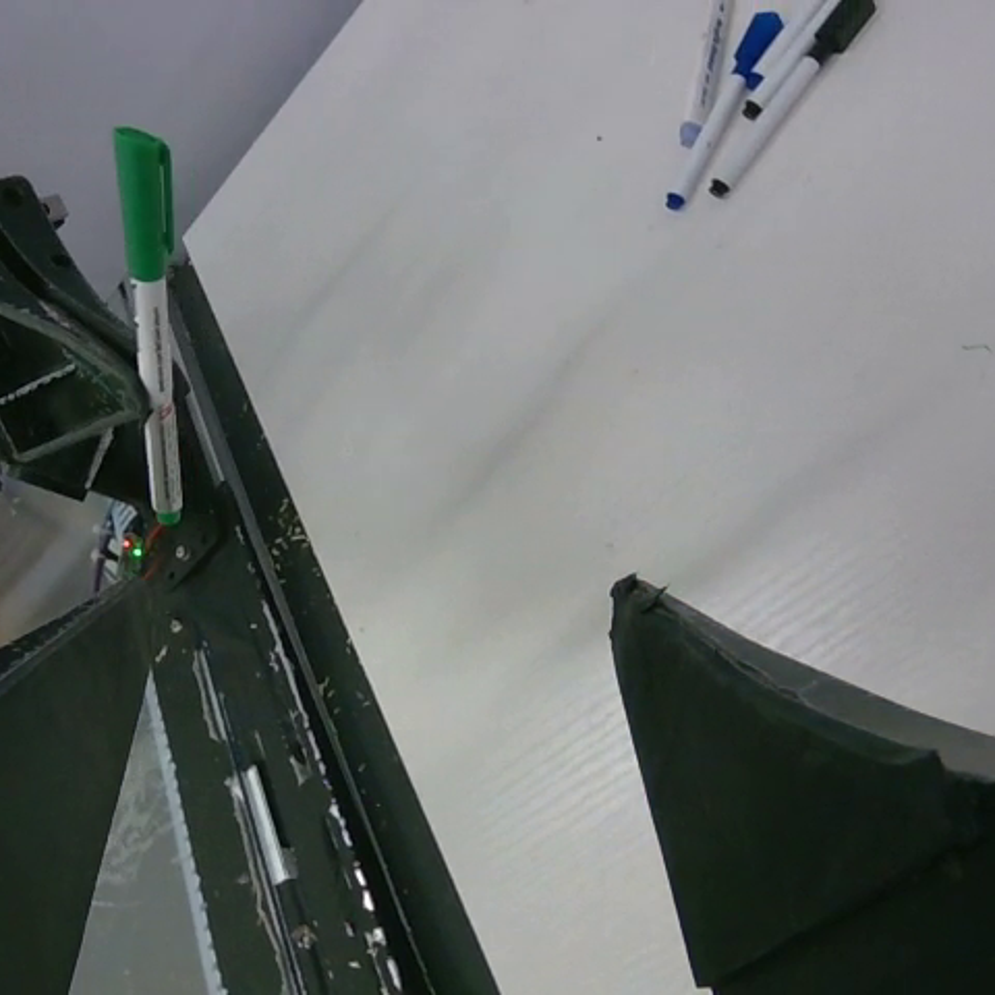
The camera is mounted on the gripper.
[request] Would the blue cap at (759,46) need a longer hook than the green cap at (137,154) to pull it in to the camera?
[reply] yes
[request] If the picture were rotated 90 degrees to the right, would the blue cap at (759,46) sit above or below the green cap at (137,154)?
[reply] below
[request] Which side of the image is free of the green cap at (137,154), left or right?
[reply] right
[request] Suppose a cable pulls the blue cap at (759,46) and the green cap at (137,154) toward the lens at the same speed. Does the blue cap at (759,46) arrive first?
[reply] no
